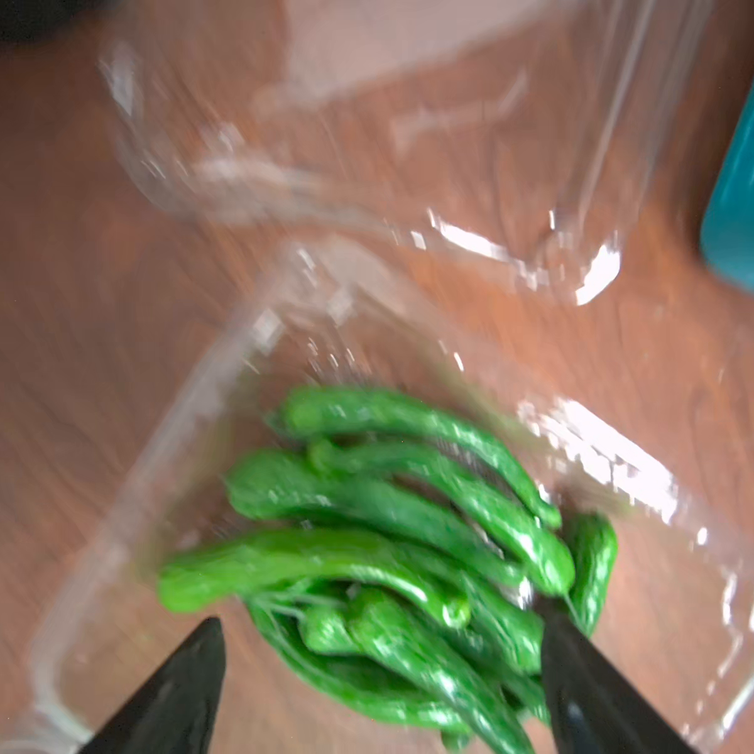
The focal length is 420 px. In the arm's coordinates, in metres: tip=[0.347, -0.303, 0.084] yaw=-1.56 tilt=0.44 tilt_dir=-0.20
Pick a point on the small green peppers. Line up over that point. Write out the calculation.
Small green peppers: at (380, 522)
Where the gripper would land: (380, 552)
Gap right in the picture ~ 0.001 m
Gap up in the picture ~ 0.006 m
Picture right, in the arm's axes = (cos(yaw), sin(yaw)) = (cos(-1.56), sin(-1.56)) = (0.011, -1.000)
Picture up, in the arm's axes = (-sin(yaw), cos(yaw)) = (1.000, 0.011)
Move = gap right * picture right + gap up * picture up = 0.001 * (0.011, -1.000) + 0.006 * (1.000, 0.011) = (0.006, -0.001) m
Goal = tip + move = (0.347, -0.303) + (0.006, -0.001) = (0.353, -0.304) m
Distance to move = sqrt(0.006**2 + (-0.001)**2) = 0.006 m
Already lined up (within 0.02 m)? 0.006 < 0.02, so yes
